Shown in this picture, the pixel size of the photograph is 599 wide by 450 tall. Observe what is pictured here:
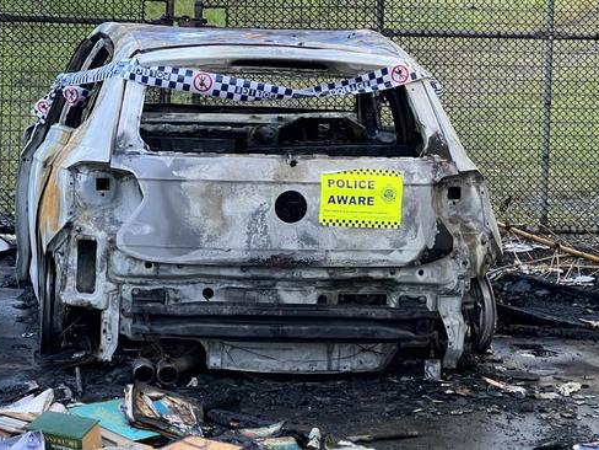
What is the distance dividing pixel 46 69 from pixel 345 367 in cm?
1020

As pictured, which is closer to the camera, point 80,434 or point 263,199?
point 80,434

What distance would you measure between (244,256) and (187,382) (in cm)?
87

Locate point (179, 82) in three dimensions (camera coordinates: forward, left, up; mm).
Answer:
(12387, 609, 721)

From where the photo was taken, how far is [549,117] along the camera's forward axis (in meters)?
22.1

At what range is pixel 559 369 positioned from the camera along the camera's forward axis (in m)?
13.7

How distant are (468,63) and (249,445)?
12487 millimetres

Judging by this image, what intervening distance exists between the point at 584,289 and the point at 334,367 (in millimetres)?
5621

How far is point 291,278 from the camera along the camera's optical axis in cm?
1177

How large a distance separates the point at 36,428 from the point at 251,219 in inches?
95.7

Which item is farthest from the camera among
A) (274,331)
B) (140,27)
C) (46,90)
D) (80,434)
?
(46,90)

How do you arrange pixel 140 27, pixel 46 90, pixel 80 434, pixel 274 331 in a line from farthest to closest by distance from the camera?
pixel 46 90
pixel 140 27
pixel 274 331
pixel 80 434

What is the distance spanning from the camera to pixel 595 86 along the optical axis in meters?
28.4

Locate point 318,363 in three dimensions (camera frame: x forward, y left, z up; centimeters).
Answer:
(1199, -9, -68)

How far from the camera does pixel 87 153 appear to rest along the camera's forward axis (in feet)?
38.3

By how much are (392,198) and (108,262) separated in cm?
140

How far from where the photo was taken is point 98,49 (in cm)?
1467

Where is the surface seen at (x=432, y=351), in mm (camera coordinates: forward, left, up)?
(12348, -675, -638)

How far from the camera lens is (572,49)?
24.3 metres

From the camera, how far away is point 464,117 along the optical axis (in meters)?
23.1

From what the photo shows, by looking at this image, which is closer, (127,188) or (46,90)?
(127,188)

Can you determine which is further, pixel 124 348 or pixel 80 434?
pixel 124 348

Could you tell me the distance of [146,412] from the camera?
10684 millimetres
